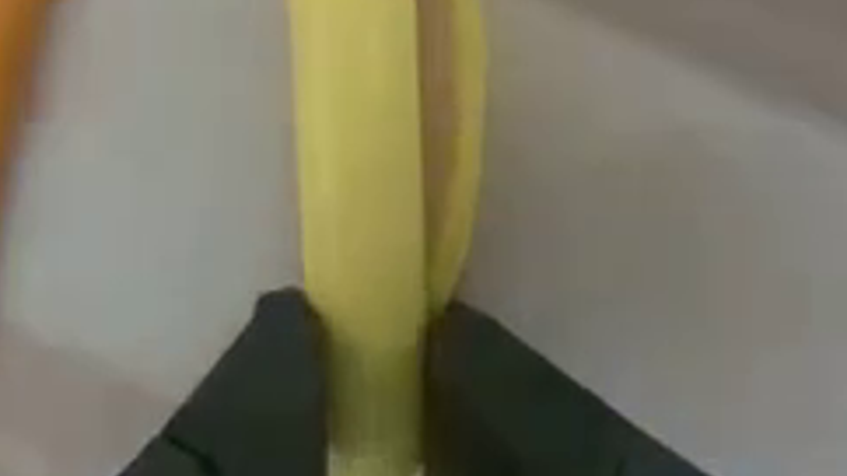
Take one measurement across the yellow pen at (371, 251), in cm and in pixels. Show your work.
True size ≈ 1.5 cm
Edge pixels: (304, 255), (472, 246)
Size in the image = √((472 - 304)² + (255 - 246)²) = 168 px
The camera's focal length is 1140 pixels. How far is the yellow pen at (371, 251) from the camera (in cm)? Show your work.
Depth = focal length · true size / size in the image = 1140 · 1.5 / 168 = 10.2 cm
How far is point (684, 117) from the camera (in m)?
0.103
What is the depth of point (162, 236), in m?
0.113
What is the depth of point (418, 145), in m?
0.098
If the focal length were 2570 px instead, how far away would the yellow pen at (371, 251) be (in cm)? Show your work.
Depth = focal length · true size / size in the image = 2570 · 1.5 / 168 = 22.9 cm
